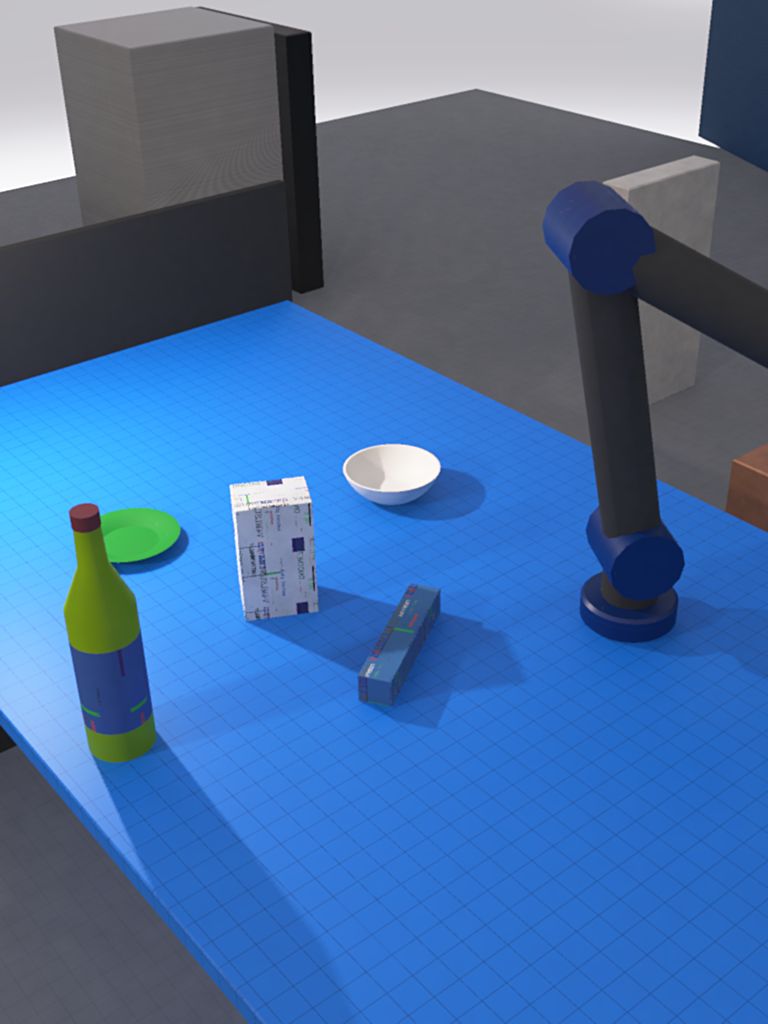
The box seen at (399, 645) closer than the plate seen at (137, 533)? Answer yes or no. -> yes
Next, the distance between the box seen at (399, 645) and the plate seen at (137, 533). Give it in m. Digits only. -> 0.49
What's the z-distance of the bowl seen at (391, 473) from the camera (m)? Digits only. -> 1.91
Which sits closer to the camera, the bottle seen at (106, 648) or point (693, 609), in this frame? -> bottle seen at (106, 648)
